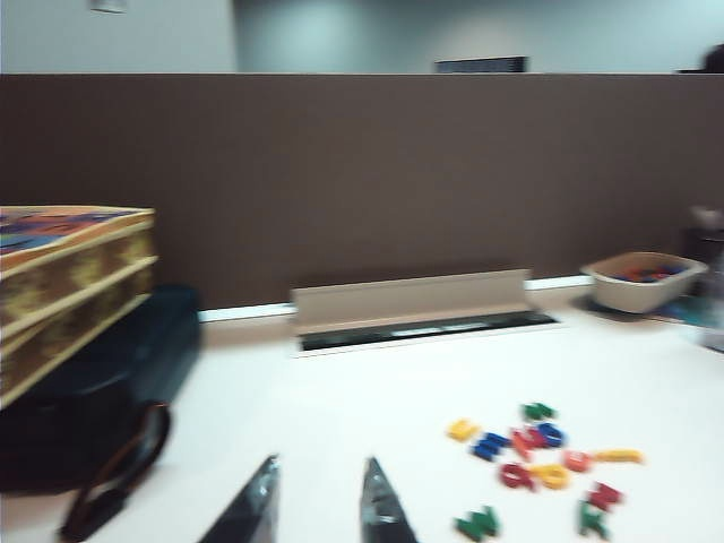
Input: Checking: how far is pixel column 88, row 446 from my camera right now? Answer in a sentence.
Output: Pixel column 88, row 446 is at a depth of 41.1 cm.
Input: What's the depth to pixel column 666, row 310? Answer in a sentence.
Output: From the viewpoint of this photo, pixel column 666, row 310 is 76.2 cm away.
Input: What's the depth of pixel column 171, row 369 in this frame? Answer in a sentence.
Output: Seen from the camera, pixel column 171, row 369 lies at a depth of 52.8 cm.
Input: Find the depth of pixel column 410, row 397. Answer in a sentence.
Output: The z-distance from the camera to pixel column 410, row 397 is 55.4 cm.
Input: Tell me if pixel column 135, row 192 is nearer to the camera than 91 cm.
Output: yep
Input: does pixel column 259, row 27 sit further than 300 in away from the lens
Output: nope
